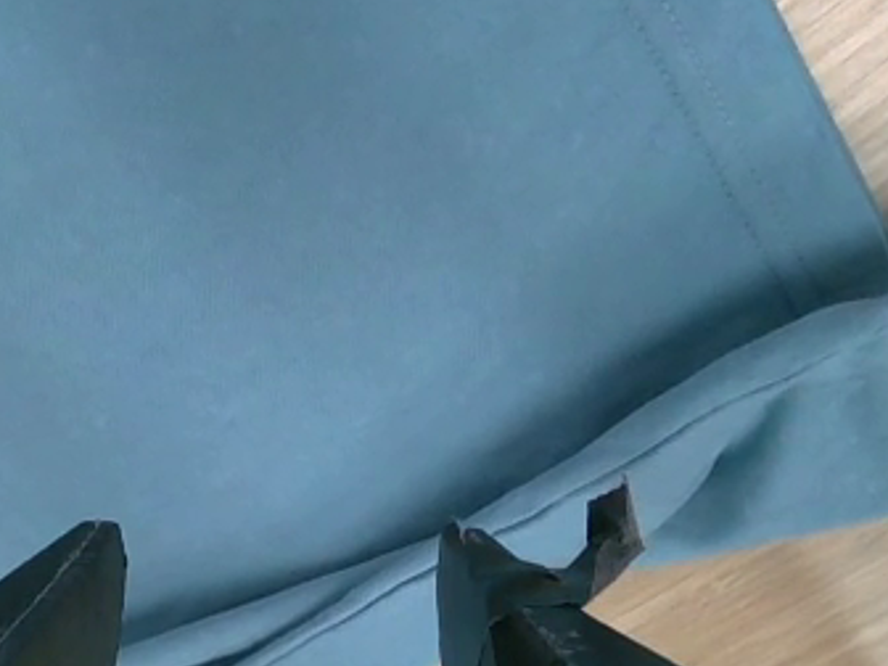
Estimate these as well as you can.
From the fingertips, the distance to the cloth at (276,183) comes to 4.7 inches.
